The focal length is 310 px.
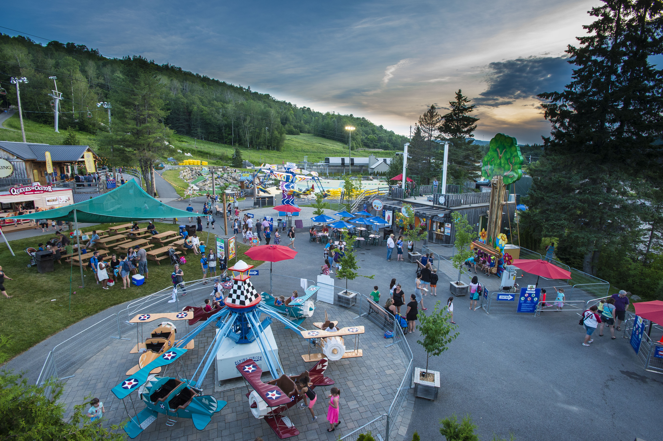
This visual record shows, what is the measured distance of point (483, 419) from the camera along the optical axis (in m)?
7.18

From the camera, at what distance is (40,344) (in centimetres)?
986

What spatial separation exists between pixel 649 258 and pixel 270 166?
143 feet

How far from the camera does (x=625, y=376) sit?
346 inches

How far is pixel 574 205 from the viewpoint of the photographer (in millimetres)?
19406

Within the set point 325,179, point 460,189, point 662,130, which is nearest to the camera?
point 662,130

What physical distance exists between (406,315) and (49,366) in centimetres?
1056

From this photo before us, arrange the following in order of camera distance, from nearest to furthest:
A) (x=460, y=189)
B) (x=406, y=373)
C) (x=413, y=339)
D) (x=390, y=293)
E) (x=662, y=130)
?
(x=406, y=373), (x=413, y=339), (x=390, y=293), (x=662, y=130), (x=460, y=189)

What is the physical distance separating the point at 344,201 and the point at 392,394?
32.5 metres

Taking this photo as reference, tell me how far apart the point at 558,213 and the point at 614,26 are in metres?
11.6

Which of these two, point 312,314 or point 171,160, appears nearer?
point 312,314

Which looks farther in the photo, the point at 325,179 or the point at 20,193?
the point at 325,179

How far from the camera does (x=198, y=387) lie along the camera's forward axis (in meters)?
7.24

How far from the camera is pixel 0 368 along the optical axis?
864 cm

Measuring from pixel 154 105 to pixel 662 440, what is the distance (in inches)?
1554

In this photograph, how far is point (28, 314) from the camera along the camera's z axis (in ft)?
37.2

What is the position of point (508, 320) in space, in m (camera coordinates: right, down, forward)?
(6.74, 3.84, 11.86)

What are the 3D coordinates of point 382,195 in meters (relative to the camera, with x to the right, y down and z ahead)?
(5.12, -2.56, 31.31)

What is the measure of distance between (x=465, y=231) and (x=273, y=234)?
13278 mm

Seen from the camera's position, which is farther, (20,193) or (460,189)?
(460,189)

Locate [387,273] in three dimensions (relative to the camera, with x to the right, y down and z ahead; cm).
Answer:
(300, 282, 1656)

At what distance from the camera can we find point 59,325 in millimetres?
10914

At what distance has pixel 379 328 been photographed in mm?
11156
